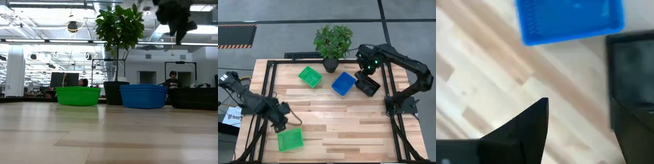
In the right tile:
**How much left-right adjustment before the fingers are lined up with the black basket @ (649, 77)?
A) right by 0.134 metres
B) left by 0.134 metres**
A) right by 0.134 metres

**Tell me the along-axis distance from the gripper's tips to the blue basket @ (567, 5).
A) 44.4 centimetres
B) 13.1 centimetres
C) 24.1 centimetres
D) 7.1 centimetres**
C) 24.1 centimetres

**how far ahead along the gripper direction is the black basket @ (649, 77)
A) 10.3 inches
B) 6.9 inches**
B) 6.9 inches

